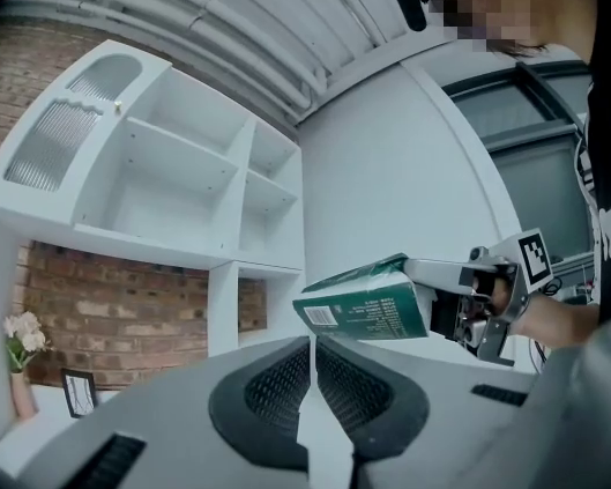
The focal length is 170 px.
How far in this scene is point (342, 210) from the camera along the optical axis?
980 millimetres

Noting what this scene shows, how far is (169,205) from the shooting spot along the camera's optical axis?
54.7 cm

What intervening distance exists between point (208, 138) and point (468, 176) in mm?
1181

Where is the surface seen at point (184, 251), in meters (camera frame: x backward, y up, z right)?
(-0.374, -0.014, -0.291)

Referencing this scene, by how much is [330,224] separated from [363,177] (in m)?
0.330

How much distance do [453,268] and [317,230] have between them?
948 mm

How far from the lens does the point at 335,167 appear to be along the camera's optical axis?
1082 millimetres

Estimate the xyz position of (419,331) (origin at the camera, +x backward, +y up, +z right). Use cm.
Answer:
(-15.3, -9.3, 12.2)

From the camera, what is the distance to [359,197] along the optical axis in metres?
0.920

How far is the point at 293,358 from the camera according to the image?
86 millimetres

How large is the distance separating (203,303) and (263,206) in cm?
49.7

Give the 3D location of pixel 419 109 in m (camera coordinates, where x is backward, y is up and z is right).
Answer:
(-0.745, 0.787, 0.640)

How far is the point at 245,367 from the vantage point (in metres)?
0.066

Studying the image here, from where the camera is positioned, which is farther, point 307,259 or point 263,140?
point 307,259

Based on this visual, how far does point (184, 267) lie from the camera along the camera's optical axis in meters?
0.603

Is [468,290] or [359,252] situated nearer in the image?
[468,290]

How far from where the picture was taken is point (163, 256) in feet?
1.322

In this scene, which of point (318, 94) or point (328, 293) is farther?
point (318, 94)

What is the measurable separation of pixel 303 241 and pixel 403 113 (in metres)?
0.963

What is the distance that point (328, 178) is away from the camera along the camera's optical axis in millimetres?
1105

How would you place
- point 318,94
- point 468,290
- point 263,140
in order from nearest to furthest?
point 468,290 → point 263,140 → point 318,94

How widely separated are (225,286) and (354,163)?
3.131 feet

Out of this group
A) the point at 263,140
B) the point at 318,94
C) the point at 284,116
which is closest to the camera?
the point at 263,140
